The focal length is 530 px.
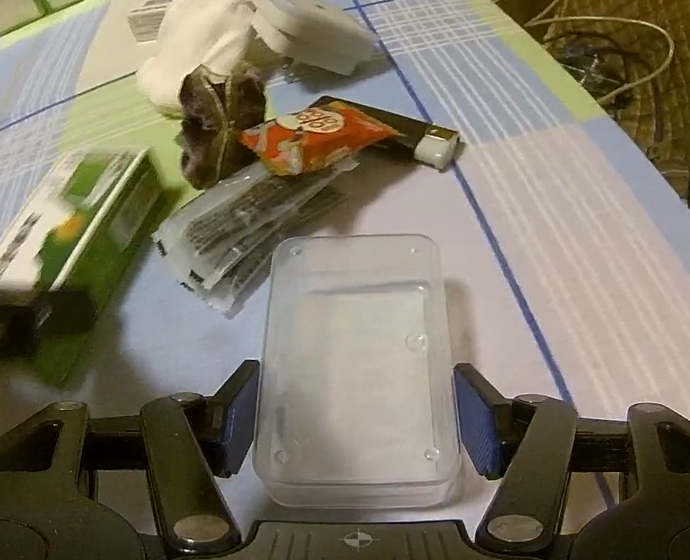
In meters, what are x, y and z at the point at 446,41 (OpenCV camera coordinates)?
(0.064, -0.150, 0.310)

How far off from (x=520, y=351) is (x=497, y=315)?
0.017 metres

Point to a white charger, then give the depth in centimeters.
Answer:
[316,34], 26.5 centimeters

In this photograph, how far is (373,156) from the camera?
9.96 inches

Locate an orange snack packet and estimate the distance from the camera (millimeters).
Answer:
(316, 138), 206 millimeters

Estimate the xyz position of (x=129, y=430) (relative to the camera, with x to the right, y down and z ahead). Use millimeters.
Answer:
(-39, 28, 90)

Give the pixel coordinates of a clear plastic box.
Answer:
(359,367)

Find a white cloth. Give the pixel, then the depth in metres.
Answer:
(195, 52), 0.288 metres

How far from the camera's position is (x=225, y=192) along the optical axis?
220 millimetres

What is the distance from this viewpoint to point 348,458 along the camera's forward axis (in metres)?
0.129

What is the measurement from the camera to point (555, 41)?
0.822 metres

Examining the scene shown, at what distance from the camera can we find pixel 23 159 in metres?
0.314

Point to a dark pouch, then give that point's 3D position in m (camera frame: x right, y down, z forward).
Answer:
(216, 124), at (-0.054, -0.065, 0.214)

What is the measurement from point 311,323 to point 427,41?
9.39 inches

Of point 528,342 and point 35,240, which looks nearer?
point 528,342

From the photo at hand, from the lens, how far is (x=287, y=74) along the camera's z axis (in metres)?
0.311

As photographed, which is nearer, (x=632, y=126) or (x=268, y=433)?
(x=268, y=433)

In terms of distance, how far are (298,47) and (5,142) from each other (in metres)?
0.242

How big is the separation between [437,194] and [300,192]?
0.203 ft

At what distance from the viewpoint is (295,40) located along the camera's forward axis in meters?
0.265

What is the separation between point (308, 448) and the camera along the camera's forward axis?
0.131 metres

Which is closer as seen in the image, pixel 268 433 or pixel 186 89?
pixel 268 433

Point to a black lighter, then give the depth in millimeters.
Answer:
(409,134), 246 millimeters
